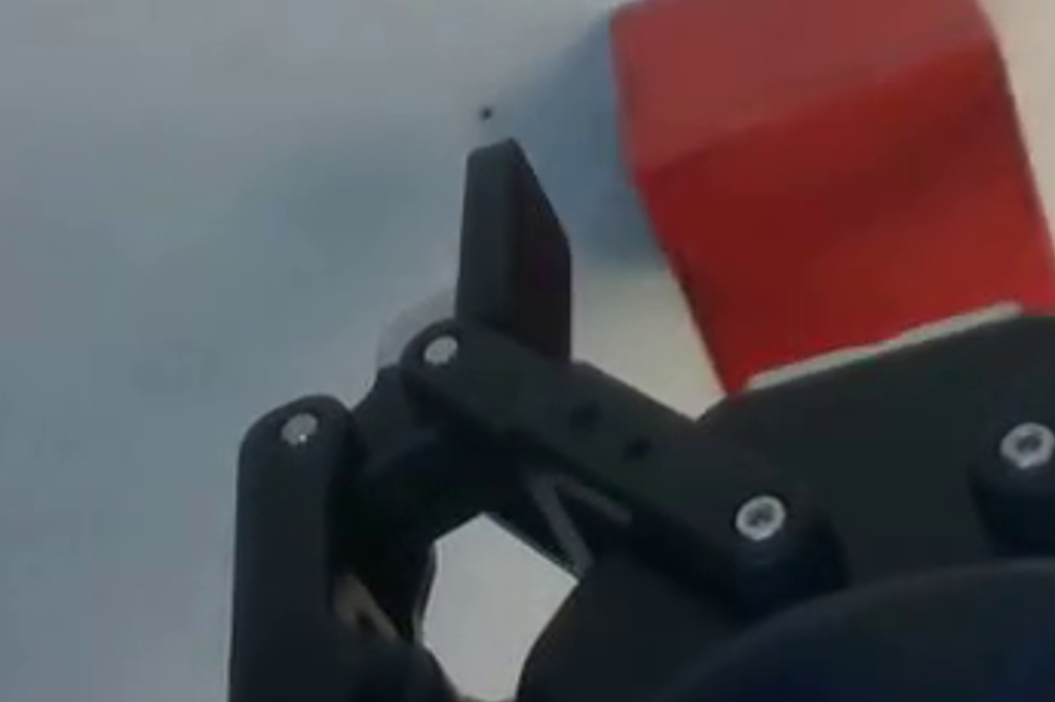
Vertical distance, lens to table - 26.6 cm
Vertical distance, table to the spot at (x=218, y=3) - 0.0 cm
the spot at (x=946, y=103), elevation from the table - 5.1 cm
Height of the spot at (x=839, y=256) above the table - 5.1 cm
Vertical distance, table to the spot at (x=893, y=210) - 5.1 cm
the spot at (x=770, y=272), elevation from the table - 5.0 cm
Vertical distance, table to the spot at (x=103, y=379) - 0.0 cm
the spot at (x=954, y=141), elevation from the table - 5.1 cm
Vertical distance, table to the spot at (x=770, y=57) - 3.3 cm
